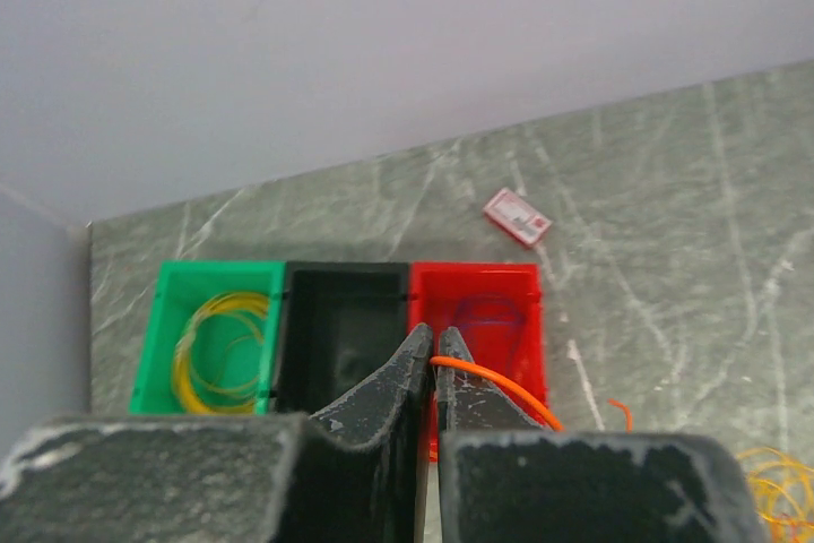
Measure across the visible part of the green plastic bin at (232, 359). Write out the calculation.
Physical size ≈ 12.2 cm
Edges: (147, 330), (275, 346)
Size in pixels = √((275 − 147)² + (346 − 330)²) = 129 px
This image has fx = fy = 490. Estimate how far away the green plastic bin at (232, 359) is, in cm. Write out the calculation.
Distance = focal length × physical size ÷ size in pixels = 490 × 12.2 ÷ 129 = 46.3 cm
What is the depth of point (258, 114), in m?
0.492
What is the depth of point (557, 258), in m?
0.546
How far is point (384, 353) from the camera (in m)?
0.512
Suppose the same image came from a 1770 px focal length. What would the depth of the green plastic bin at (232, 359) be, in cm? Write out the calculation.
Distance = focal length × physical size ÷ size in pixels = 1770 × 12.2 ÷ 129 = 167.4 cm
